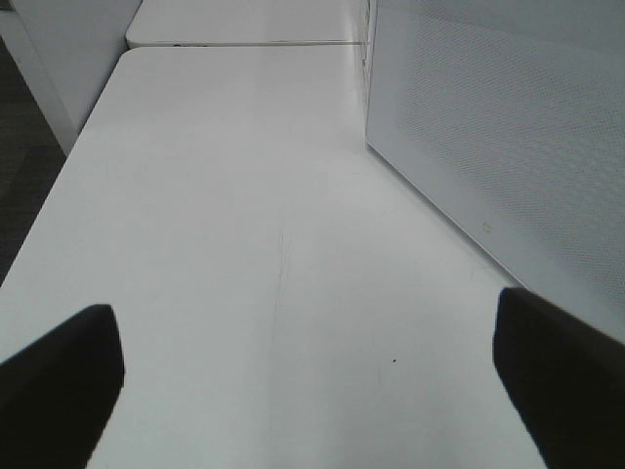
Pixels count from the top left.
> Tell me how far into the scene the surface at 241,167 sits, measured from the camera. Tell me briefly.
Close to 0.545 m.
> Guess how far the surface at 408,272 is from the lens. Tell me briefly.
Around 0.444 m.
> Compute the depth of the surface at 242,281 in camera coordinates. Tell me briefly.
Maybe 0.443 m.
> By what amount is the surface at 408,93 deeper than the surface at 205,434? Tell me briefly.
About 0.091 m further away.
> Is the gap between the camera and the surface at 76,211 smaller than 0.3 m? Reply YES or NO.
NO.
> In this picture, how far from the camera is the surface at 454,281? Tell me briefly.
I'd estimate 0.436 m.
